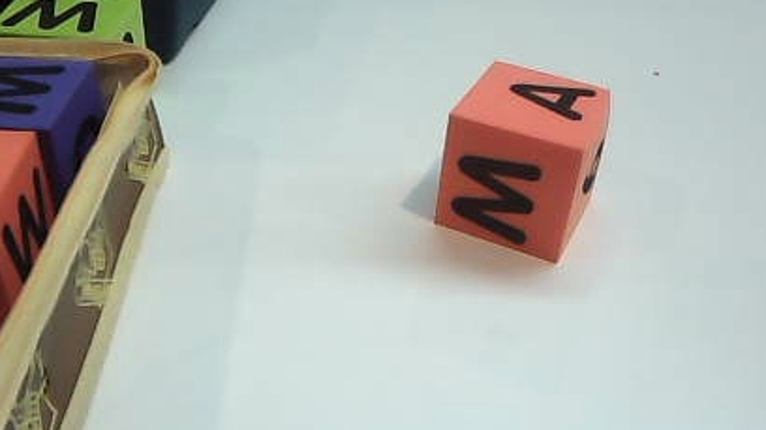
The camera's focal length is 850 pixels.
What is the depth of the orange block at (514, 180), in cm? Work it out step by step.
True size ~ 7.0 cm
Edge pixels: (498, 245), (541, 72)
Size in pixels = sqrt((541 - 498)**2 + (245 - 72)**2) = 178 px
Depth = focal length * true size / size in pixels = 850 * 7.0 / 178 = 33.4 cm
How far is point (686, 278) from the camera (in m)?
0.318
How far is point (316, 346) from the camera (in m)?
0.285
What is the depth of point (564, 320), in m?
0.299
